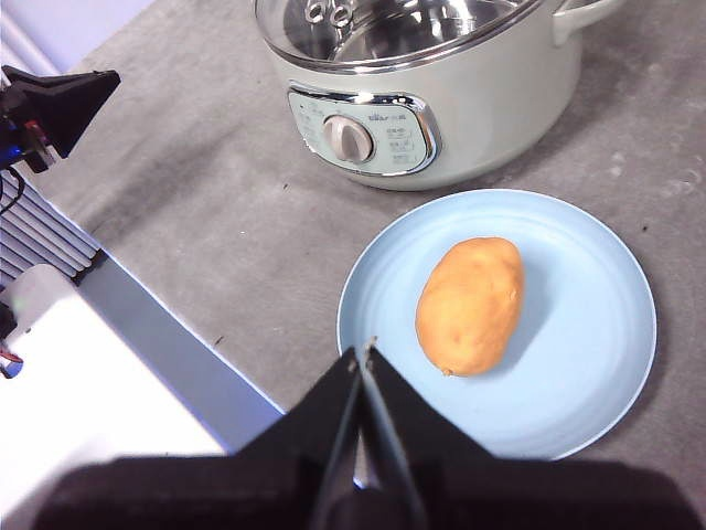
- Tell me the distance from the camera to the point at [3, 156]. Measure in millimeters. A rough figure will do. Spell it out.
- Three hundred eighty-nine millimetres
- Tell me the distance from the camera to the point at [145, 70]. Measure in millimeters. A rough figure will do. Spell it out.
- Six hundred seventy-one millimetres
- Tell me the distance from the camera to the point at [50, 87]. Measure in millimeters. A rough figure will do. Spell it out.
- Three hundred ninety-eight millimetres
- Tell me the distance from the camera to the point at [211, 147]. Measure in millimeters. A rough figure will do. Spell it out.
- Five hundred forty-one millimetres
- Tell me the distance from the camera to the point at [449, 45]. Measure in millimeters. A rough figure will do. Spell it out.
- Three hundred three millimetres
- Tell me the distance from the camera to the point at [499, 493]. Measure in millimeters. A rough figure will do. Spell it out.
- Fifty-four millimetres
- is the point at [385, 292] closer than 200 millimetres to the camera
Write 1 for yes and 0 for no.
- 0
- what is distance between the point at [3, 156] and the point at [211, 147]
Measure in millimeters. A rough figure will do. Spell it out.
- One hundred ninety-six millimetres
